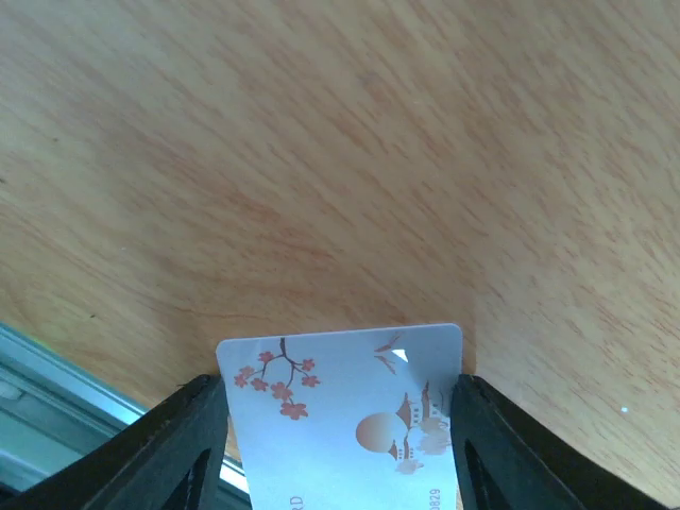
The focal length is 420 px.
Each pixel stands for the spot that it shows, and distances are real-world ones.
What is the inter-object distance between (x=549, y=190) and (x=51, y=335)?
4.18 inches

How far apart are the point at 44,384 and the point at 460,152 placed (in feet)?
0.392

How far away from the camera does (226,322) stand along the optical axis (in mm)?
87

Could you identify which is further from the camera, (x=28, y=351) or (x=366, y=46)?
(x=28, y=351)

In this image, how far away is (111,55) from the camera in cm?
6.9

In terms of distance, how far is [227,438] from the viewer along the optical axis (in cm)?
9.9

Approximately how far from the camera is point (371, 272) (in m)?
0.083

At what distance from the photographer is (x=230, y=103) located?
0.071 metres

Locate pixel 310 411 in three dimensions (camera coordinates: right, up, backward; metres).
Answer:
(-0.006, -0.037, -0.096)

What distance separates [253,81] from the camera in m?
0.070

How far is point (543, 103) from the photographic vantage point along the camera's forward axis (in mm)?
71

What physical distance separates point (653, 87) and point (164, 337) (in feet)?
0.339

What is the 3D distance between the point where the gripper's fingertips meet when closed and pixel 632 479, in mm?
77

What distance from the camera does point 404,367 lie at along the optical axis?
9.1 cm

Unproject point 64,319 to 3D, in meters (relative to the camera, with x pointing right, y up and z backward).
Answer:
(-0.058, -0.014, -0.088)

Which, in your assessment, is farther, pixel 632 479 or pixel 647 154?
pixel 632 479

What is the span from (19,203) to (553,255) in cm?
10.3

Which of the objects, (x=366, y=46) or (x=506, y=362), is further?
(x=506, y=362)

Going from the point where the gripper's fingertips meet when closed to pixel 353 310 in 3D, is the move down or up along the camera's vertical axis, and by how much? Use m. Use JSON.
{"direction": "up", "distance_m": 0.022}

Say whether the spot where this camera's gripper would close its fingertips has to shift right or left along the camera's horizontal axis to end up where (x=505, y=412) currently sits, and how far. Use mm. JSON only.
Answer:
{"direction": "right", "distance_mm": 30}

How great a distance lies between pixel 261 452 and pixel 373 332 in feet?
0.140

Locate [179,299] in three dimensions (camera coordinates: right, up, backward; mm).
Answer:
(-32, -10, -86)

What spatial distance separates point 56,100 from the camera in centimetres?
7.1

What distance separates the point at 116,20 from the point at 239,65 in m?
0.021

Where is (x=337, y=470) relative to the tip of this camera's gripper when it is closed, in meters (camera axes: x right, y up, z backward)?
(0.000, -0.020, -0.007)
